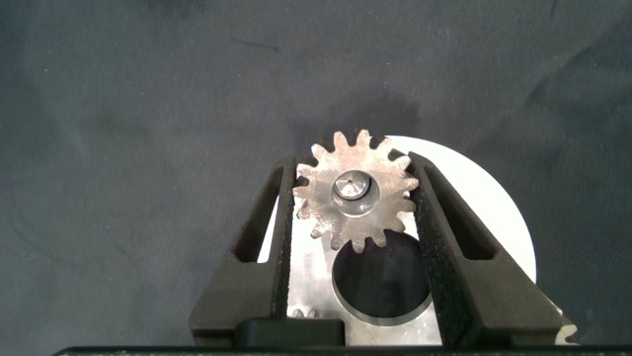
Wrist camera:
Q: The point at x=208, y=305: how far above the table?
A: approximately 9.7 centimetres
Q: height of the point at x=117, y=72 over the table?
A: approximately 0.0 centimetres
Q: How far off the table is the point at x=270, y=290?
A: approximately 9.2 centimetres
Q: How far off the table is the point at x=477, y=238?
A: approximately 6.8 centimetres
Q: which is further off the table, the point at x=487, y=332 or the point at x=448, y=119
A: the point at x=487, y=332
